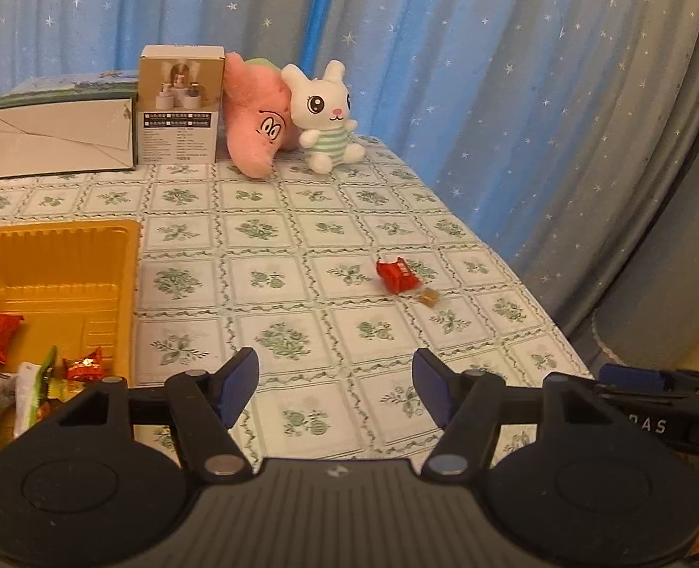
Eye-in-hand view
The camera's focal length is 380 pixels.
Q1. From the camera, how far is the orange tray at (45, 266) (millimetres)? No need to be exact. Reply in plain English.
A1. About 311mm from the camera.

Q2. Does the surface at (363, 249) appear closer to the camera than the surface at (98, 331) in this picture?
A2. No

Q3. Give the 3D distance separating the orange tray at (45, 266) and the surface at (486, 292). In millimetres, please. No need to be exact. Reply in plain English.
A3. Straight line: 547mm.

Q4. Okay, the surface at (42, 273) versus the surface at (449, 281): which one's closer to the camera? Reply in plain English.
A4. The surface at (42, 273) is closer.

Q5. between the surface at (486, 292) and the surface at (438, 329) which is further from camera
Reply in plain English.
A5. My answer is the surface at (486, 292).

Q6. Please compute the straight-line distance between the surface at (98, 331) and the surface at (363, 249). In millimetres, please. No need to be exact. Reply in plain English.
A6. approx 337mm

